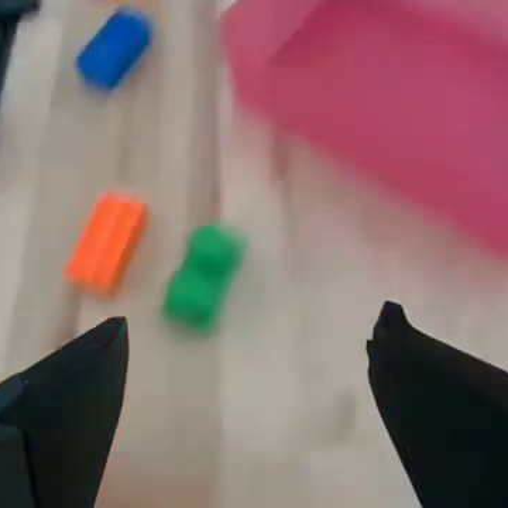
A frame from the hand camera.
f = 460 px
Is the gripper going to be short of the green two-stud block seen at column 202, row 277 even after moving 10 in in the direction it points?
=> nope
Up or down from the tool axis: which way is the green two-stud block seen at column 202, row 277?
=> Shift down.
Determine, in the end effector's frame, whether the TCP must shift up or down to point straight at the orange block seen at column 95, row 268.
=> You'd move down.
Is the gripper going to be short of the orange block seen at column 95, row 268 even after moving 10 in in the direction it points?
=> nope
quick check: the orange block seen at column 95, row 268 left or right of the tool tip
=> Pretty sure it's left.
